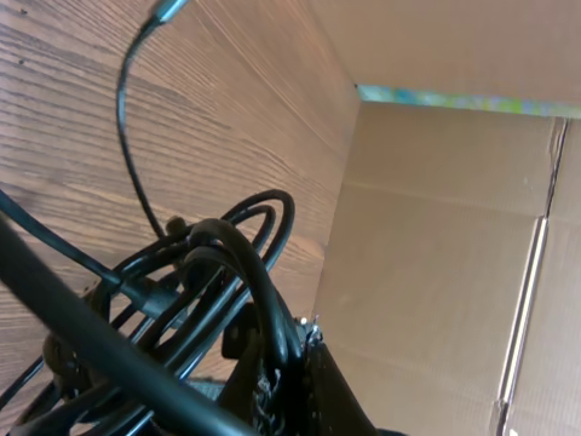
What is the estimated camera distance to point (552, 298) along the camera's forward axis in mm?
777

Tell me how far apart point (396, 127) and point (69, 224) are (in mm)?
782

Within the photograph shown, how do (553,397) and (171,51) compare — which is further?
(553,397)

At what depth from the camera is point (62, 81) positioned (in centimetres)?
30.7

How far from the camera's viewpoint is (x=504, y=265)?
0.816 metres

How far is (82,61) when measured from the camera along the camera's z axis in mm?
318

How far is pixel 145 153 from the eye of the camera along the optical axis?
396 mm

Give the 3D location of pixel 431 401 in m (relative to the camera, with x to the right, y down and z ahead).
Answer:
(0.302, 0.392, 0.831)

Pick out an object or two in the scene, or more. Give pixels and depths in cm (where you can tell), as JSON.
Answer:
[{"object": "cables", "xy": [200, 259]}, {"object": "cardboard wall", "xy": [489, 244], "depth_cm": 83.2}]

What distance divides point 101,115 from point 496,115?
2.703ft

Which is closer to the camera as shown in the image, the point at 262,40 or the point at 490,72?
the point at 262,40

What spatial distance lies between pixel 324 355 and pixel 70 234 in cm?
32.3

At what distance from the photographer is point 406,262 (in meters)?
0.888

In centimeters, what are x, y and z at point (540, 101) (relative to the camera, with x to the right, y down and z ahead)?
(51.2, -24.0, 79.1)

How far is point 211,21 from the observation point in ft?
1.455

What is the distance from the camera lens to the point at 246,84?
0.527m

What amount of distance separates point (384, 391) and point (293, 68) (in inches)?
27.56
